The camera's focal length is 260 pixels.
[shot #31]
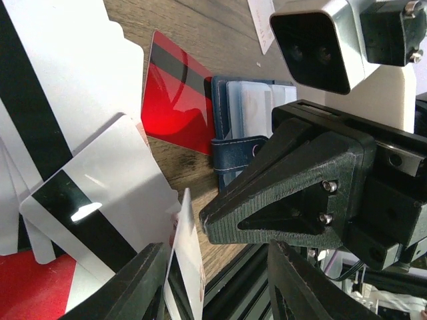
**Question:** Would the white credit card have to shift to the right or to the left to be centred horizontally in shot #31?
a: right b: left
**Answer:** a

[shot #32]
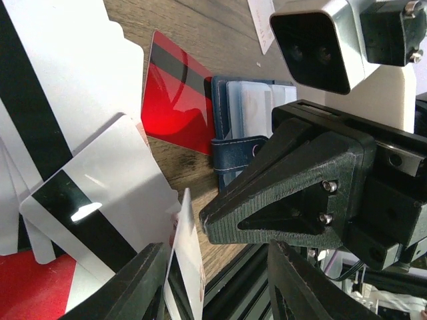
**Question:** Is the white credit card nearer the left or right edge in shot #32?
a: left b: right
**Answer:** a

